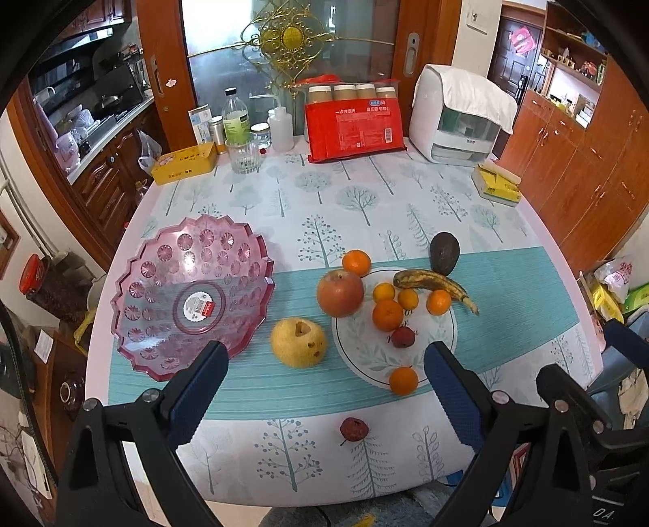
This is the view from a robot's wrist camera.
Operator: Which side of the image would the dark avocado move toward on its way to the red apple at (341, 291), the left or the right?
A: right B: left
Robot: B: left
Operator: To reach the red package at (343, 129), which vertical direction in the picture must the red apple travel?
A: up B: down
Robot: A: up
Operator: Relative to the yellow pear, is the dark avocado on the left or the right in the image?
A: right B: left
Robot: A: right
Operator: Is the yellow pear thinner than 2.8 cm in width?
A: Yes B: No
Robot: B: No
